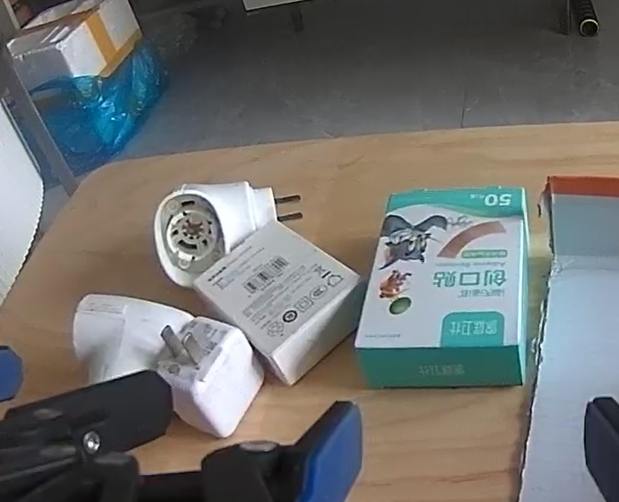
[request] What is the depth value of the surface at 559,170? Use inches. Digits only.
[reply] 14.5
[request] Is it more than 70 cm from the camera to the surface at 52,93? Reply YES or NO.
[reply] YES
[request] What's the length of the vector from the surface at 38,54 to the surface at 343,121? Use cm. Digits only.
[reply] 64.3
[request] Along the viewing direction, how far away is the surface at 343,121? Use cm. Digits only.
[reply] 121.9
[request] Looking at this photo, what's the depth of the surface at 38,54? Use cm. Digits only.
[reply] 123.7
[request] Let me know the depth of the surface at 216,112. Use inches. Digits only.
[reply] 54.5
